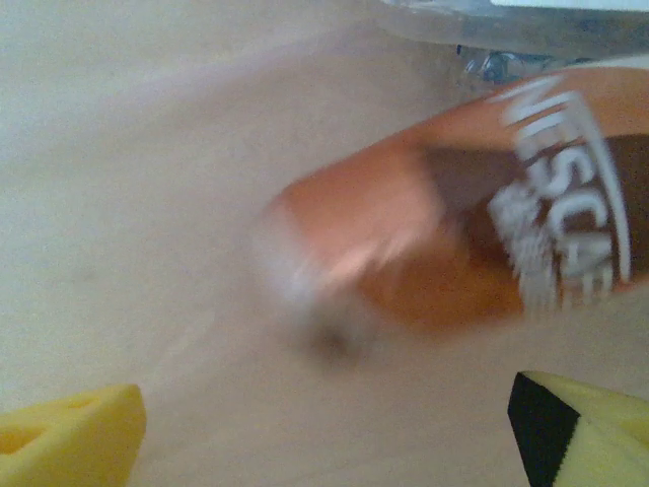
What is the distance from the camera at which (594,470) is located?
2.56 inches

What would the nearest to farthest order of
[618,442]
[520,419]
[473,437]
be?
[618,442] < [520,419] < [473,437]

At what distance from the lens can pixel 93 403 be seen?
8.0cm

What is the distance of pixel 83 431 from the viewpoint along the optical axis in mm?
74

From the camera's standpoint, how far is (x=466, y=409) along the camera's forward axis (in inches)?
9.09

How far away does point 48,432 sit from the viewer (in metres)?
0.07

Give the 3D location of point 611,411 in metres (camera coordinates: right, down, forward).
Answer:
(0.051, 0.029, 0.070)

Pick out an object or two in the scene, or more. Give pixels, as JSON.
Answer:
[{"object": "blurred brown-orange bottle", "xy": [446, 245]}]

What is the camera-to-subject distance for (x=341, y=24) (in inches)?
10.99

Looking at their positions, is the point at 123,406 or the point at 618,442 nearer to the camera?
the point at 618,442

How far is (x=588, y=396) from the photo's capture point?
7.6cm

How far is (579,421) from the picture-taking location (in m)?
0.07

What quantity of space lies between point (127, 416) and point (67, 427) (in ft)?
0.07

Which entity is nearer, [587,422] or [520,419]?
[587,422]

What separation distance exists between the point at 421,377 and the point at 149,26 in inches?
11.48

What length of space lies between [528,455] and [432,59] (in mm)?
254

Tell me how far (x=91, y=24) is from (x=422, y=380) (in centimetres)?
32.0

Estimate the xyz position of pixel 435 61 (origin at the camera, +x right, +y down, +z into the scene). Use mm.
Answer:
(79, -124, 269)
